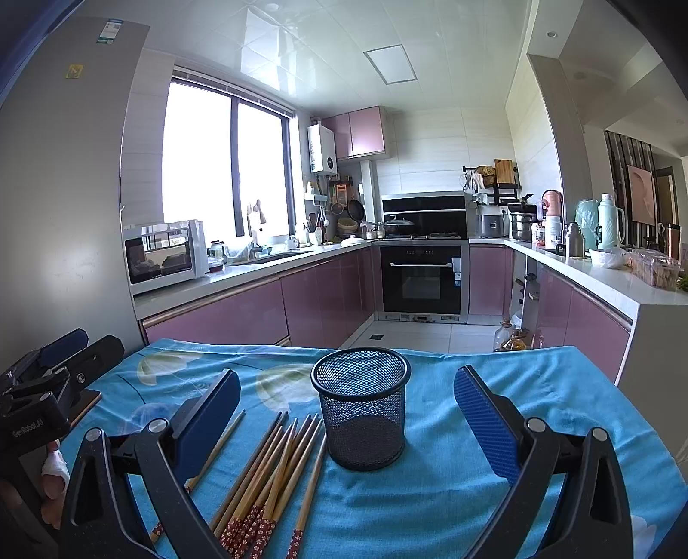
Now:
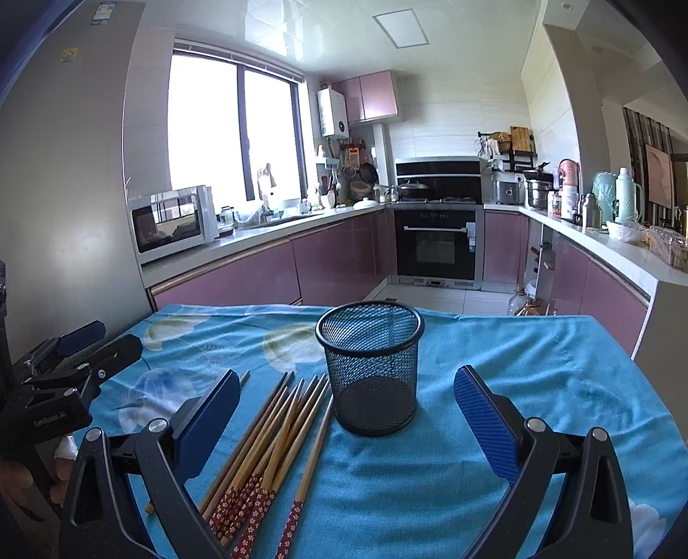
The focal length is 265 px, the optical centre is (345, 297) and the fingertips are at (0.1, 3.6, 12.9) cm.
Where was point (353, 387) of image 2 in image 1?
[346, 427]
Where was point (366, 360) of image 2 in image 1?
[357, 403]
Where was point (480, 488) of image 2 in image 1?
[467, 514]
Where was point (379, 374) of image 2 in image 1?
[369, 415]
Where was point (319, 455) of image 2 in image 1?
[316, 488]
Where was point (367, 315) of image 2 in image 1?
[356, 361]
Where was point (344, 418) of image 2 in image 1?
[337, 454]
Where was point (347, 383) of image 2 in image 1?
[340, 423]
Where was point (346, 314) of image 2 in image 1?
[337, 361]
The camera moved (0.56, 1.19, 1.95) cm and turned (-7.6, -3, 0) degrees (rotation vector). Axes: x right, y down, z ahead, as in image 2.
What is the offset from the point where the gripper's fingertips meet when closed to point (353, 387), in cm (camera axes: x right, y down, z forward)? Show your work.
Same point in image 1: (346, 427)
Lens distortion: small
Without the rotation = (346, 427) rotated by (7.6, 3, 0) degrees = (359, 386)
Disparity in x = 359 - 353 = 6 px, too small to triangulate
Depth by eye: about 19.1 cm
Right of the camera: about 0.6 cm
Down from the camera: about 6.7 cm
From the fingertips = (right, down, depth) - fingertips = (0.6, 6.7, 19.1) - (0.1, 3.6, 12.9) = (0.5, 3.1, 6.2) cm
Between the fingers? no
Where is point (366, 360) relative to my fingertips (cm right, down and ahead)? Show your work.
Same point in image 1: (357, 403)
Lens distortion: small
Without the rotation = (357, 403) rotated by (7.6, 3, 0) degrees = (370, 364)
Disparity in x = 370 - 366 = 4 px, too small to triangulate
Depth by eye: about 17.4 cm
Right of the camera = (x - centre x) * depth / focal length = (366 - 345) * 17.4 / 265 = 1.4 cm
Down from the camera = (y - centre y) * depth / focal length = (360 - 297) * 17.4 / 265 = 4.1 cm
From the fingertips = (right, down, depth) - fingertips = (1.4, 4.1, 17.4) - (0.1, 3.6, 12.9) = (1.3, 0.5, 4.5) cm
Between the fingers? no
